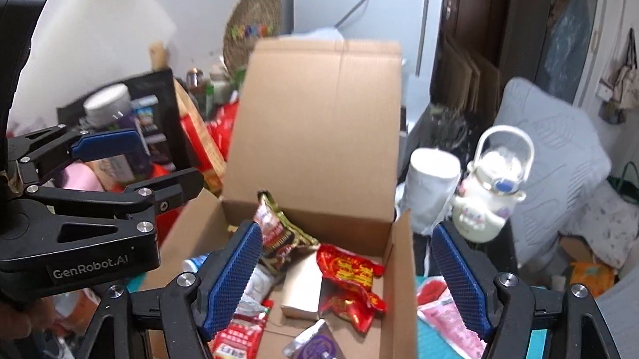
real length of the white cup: 141 millimeters
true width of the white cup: 75 millimeters
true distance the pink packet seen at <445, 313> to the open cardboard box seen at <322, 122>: 303 millimeters
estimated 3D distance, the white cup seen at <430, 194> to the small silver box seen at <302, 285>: 220 millimeters
